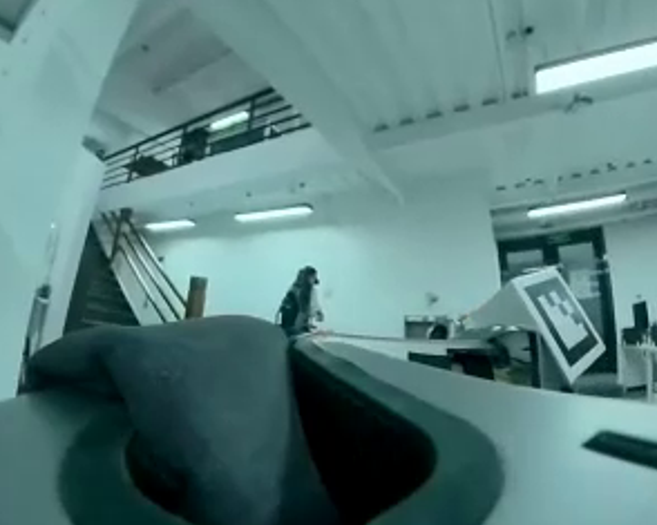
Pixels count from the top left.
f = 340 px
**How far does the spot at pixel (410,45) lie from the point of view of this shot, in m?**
1.92 m

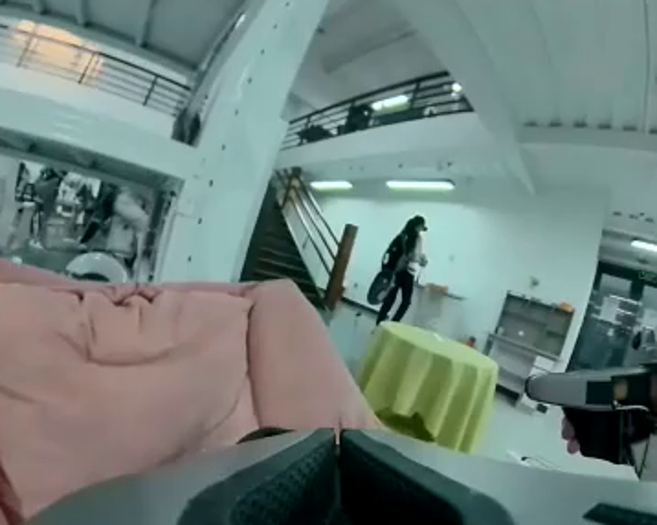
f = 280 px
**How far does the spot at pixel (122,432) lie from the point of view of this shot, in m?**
0.20 m

